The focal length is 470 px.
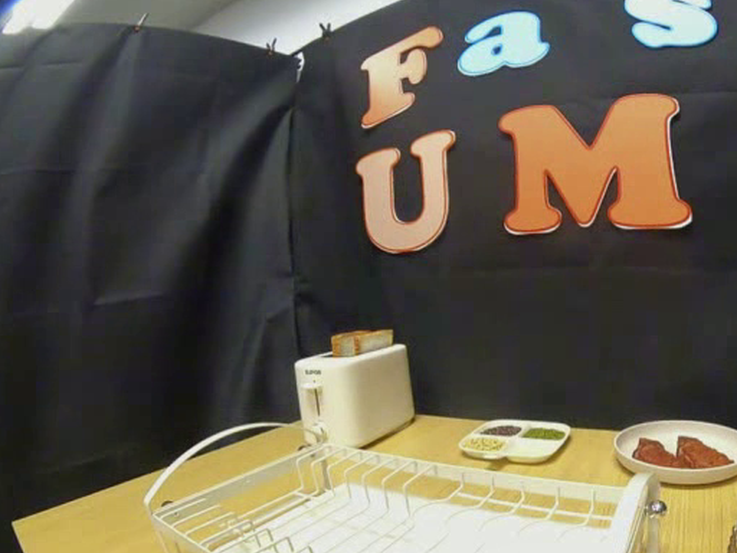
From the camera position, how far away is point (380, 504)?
45.6 cm

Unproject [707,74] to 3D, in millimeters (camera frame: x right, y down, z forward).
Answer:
(551, -486, 637)

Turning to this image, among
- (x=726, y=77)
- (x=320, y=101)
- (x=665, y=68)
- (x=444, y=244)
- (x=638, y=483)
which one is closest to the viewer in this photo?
(x=638, y=483)

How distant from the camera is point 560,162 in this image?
0.83 metres

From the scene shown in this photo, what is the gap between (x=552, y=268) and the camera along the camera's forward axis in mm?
820

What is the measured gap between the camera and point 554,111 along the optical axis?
848 millimetres

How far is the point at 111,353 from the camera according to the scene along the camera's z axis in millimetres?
985

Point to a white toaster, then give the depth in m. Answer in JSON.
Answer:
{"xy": [354, 393], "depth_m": 0.700}

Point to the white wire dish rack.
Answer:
(425,543)

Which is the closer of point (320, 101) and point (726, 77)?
point (726, 77)

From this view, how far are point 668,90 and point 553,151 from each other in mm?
269

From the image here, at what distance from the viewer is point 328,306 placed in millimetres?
1260

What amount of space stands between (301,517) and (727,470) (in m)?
0.50

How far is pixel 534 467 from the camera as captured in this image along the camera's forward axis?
53.7cm

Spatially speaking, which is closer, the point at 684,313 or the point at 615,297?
the point at 684,313

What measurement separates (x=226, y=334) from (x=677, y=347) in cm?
104.8

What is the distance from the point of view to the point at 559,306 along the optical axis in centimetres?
80.3

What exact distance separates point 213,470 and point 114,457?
1.516 feet

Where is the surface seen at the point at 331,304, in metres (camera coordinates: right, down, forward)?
(-0.098, 0.081, 1.253)
